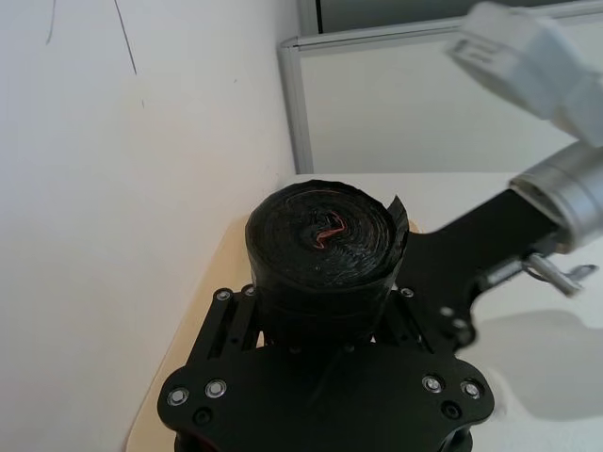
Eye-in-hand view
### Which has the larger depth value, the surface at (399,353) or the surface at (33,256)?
The surface at (33,256).

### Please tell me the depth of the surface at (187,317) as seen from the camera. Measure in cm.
About 41.5 cm.

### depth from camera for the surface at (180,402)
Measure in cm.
About 10.1 cm.

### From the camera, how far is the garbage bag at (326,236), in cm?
About 10.8 cm.

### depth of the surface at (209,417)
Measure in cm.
About 10.1 cm.

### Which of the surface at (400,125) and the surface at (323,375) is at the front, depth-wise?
The surface at (323,375).

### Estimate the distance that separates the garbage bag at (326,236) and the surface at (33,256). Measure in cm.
About 20.2 cm.

